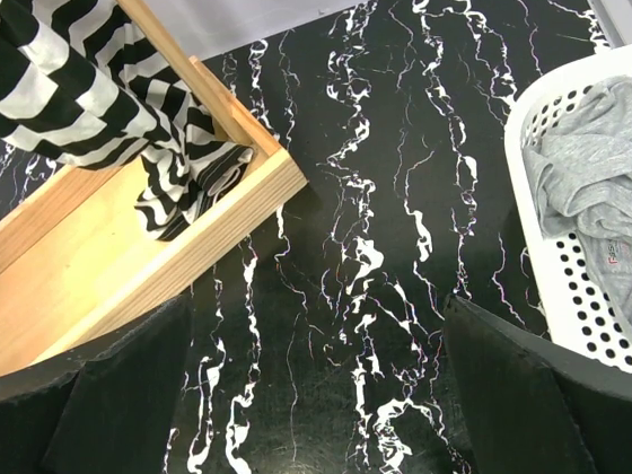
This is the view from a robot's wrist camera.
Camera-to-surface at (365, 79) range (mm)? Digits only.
516

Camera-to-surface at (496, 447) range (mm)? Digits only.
104

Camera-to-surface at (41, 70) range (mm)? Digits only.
259

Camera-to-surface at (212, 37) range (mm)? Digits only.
614

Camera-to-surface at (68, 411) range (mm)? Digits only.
77

